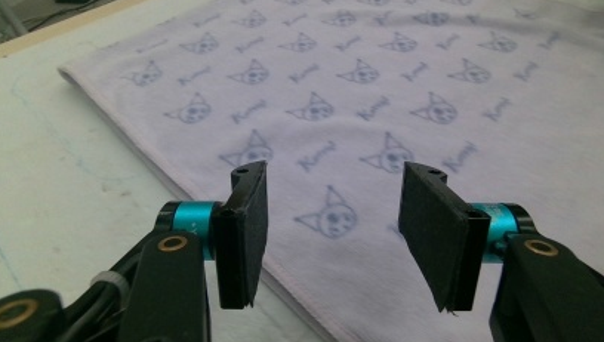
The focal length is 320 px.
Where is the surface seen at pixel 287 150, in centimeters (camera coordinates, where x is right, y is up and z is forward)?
(-0.9, 1.3, 20.0)

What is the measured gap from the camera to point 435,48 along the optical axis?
0.871 ft

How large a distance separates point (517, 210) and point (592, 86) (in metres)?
0.228

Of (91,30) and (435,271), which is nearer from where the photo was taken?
(435,271)

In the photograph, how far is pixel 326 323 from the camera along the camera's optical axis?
0.138 m

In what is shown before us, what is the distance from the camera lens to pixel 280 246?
0.527 feet

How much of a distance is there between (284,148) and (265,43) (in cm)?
12.3

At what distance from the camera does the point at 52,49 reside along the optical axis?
280mm

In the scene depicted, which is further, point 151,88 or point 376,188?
point 151,88

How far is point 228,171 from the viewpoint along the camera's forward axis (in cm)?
19.0

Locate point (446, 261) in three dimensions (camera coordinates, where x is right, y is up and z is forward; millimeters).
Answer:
(35, -22, 78)

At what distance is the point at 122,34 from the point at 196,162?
18.3 centimetres

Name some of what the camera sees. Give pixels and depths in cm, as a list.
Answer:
- towel (375, 89): 23.4 cm

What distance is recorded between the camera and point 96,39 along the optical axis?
0.946 ft

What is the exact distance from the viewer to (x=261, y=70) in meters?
0.252

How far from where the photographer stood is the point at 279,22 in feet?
0.973
